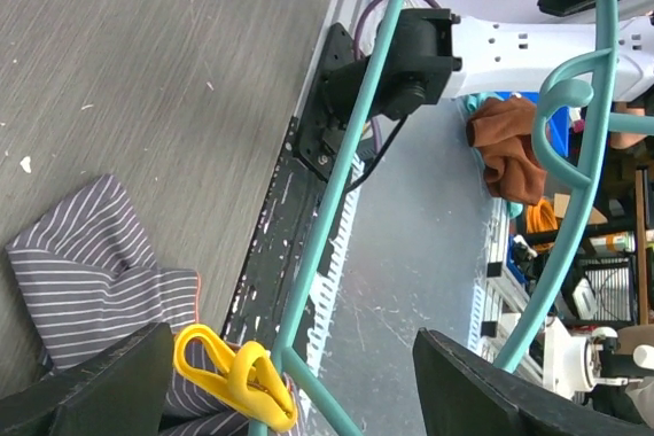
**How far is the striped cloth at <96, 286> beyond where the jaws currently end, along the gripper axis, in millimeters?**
125

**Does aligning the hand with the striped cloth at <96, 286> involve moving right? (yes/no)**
No

